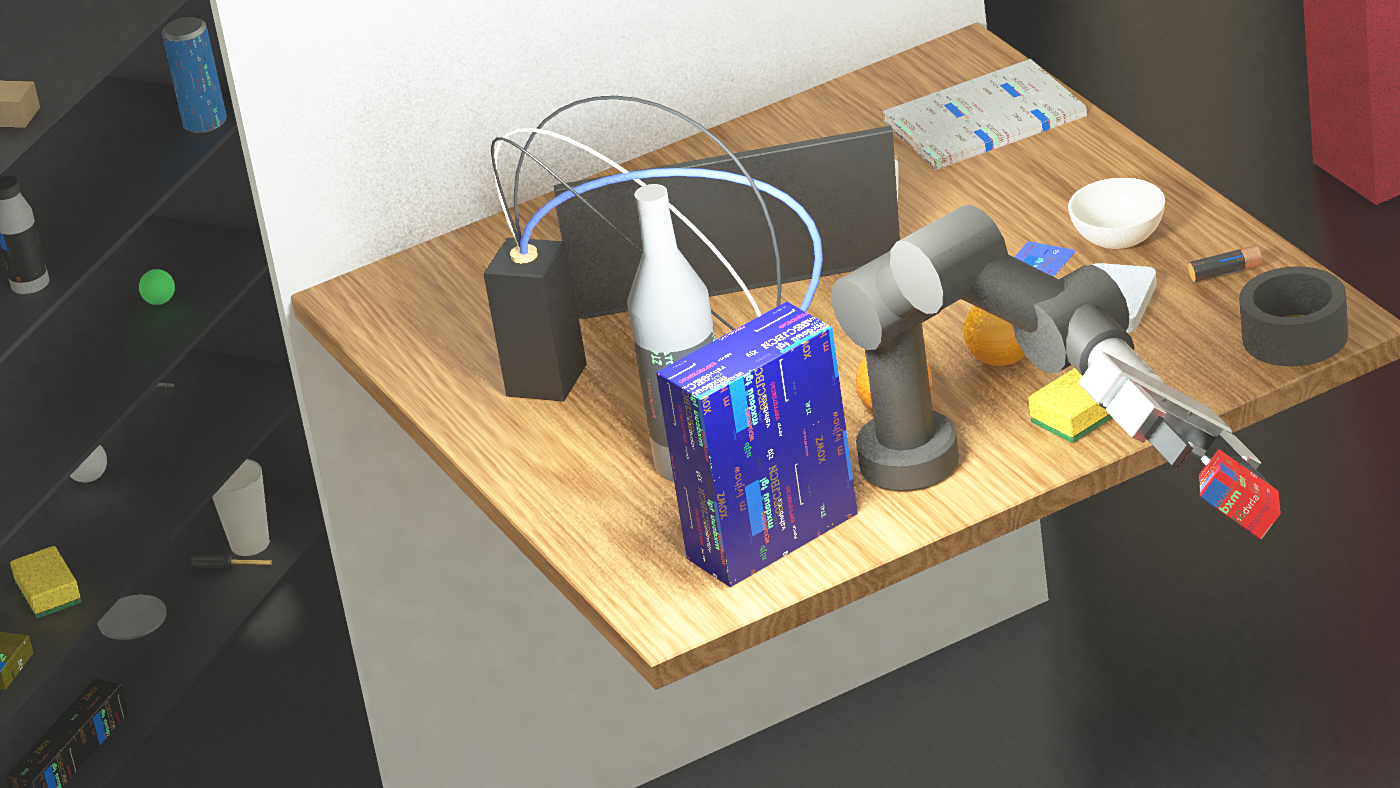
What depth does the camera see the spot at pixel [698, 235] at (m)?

4.32 metres

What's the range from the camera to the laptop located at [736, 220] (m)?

4.31 metres

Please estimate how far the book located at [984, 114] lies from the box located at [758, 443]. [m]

0.78 metres

